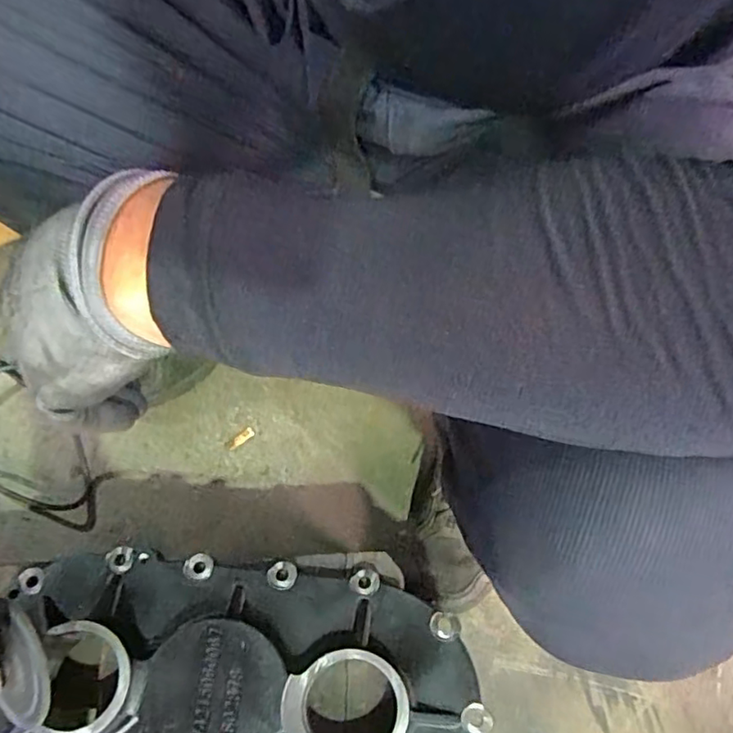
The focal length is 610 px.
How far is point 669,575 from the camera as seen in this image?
20.2 cm

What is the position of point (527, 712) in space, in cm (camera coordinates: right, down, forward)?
(16.2, 34.9, 56.4)

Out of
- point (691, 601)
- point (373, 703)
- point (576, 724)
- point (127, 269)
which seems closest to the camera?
point (691, 601)

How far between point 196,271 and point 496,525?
0.477ft

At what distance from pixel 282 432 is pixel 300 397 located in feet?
0.155

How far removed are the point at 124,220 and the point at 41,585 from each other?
0.399 m

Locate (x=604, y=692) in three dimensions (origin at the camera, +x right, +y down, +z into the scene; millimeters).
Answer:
(242, 332, 569)

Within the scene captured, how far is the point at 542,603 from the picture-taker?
21.8 centimetres

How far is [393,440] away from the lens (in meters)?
0.709

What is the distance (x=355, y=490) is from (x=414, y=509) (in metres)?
0.072

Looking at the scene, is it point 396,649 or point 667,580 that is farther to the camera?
point 396,649

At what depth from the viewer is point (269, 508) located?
67.3 centimetres

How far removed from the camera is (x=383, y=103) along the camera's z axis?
40.1 cm

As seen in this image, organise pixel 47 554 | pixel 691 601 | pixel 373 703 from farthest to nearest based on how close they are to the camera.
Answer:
pixel 47 554
pixel 373 703
pixel 691 601

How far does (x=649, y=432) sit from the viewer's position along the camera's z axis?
0.616 feet

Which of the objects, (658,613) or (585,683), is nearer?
(658,613)

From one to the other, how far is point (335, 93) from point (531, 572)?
324mm

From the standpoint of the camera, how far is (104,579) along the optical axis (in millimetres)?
496

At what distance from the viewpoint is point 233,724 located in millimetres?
421

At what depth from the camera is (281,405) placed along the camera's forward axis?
2.403ft

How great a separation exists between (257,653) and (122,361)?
28.6cm

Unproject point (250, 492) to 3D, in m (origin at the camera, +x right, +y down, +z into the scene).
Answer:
(-0.132, 0.148, 0.686)

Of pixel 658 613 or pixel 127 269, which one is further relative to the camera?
pixel 127 269
